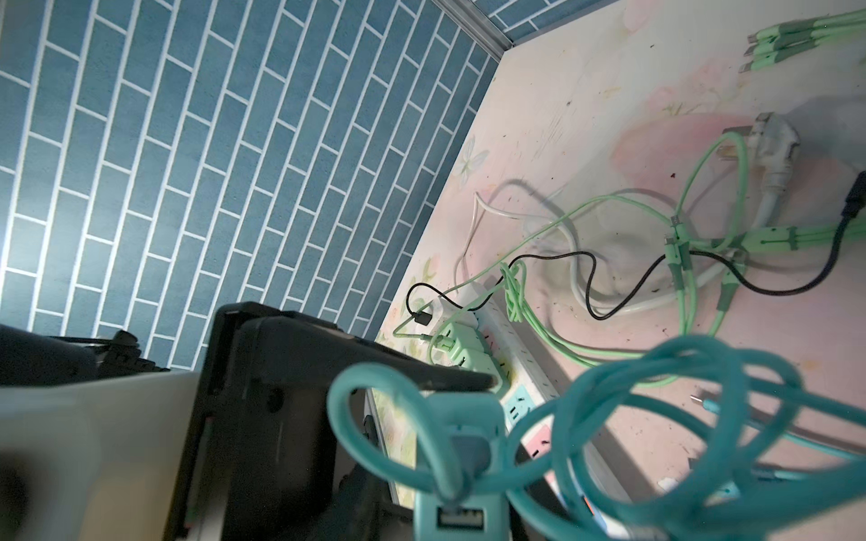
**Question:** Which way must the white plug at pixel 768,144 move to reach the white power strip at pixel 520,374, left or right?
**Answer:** Left

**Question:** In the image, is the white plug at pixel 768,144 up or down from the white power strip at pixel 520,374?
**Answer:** Up

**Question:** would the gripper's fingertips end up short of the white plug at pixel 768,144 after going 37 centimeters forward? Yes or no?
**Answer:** No

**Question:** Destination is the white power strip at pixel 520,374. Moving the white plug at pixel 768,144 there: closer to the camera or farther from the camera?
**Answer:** Farther

